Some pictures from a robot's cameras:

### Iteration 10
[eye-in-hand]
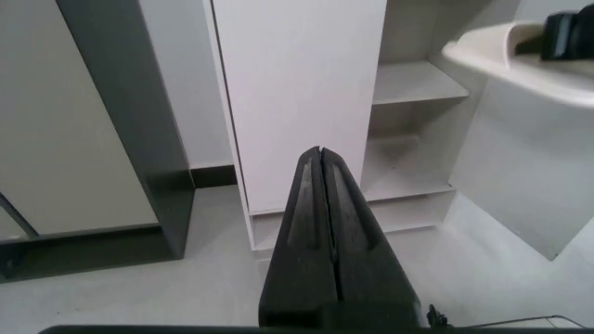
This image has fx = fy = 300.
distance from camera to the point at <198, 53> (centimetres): 50.5

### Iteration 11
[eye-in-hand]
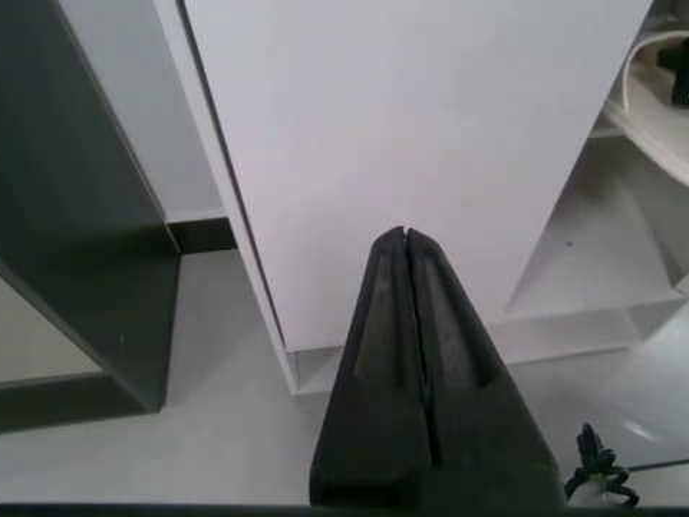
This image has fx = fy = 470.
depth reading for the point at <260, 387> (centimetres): 47.4
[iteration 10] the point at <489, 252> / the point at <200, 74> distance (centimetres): 61.0

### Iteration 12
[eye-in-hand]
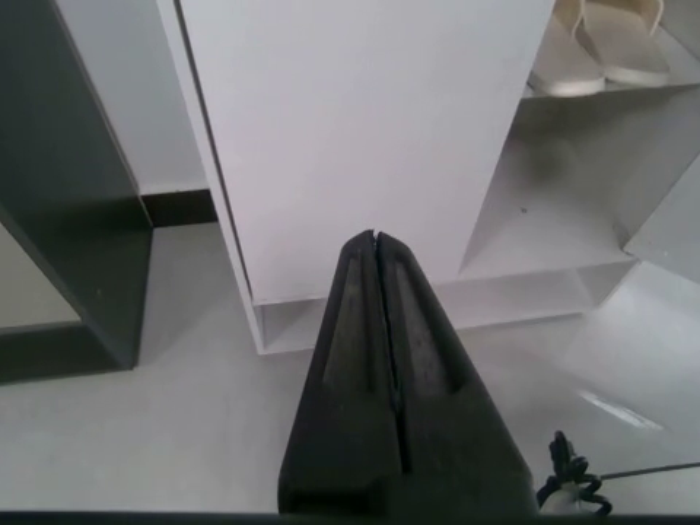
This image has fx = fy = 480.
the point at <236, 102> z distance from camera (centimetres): 25.1
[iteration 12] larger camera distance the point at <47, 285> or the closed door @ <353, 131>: point at <47, 285>
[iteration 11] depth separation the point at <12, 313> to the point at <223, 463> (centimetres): 13.3
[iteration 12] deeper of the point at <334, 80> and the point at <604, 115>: point at <604, 115>
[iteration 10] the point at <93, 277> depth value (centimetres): 51.7
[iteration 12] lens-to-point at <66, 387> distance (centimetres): 46.0
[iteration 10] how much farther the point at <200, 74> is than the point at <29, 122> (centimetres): 17.7
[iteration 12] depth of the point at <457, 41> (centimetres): 24.6
